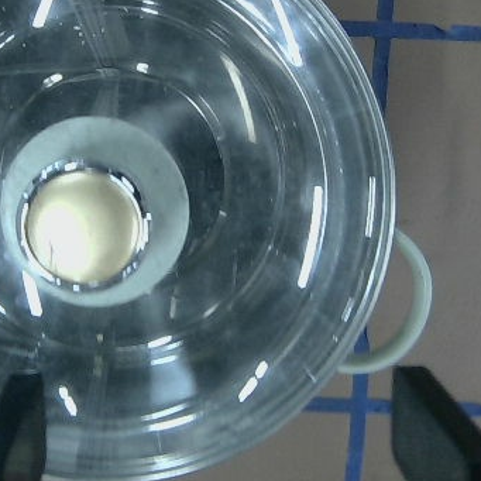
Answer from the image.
In the pointing direction, the distance still to close between the jaws and the lid at (102, 164) is 6.4 centimeters.
To be aimed dead at the lid at (102, 164), I should move in my camera view up.
Seen from the wrist camera, the lid at (102, 164) is offset from the fingertips by 3.4 centimeters left.
